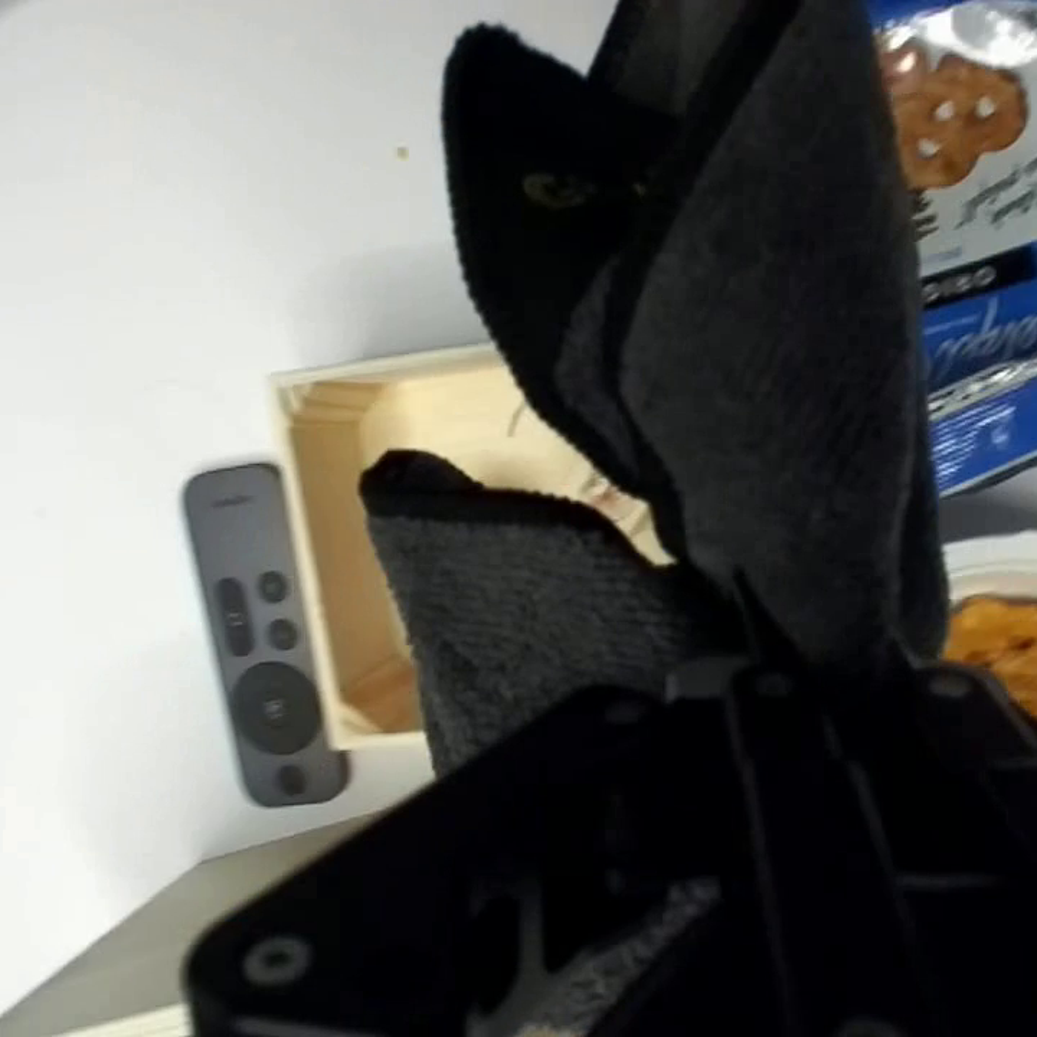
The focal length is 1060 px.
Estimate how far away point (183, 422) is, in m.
0.432
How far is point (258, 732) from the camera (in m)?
0.435
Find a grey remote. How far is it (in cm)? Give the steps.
Pixel: (295, 772)
Opposite edges: (230, 468), (300, 804)
Size in pixels = √((300 − 230)² + (804 − 468)²) = 343 px
Actual size ≈ 14.1 cm
Depth = focal length × actual size ÷ size in pixels = 1060 × 14.1 ÷ 343 = 43.6 cm
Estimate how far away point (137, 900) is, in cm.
46.3
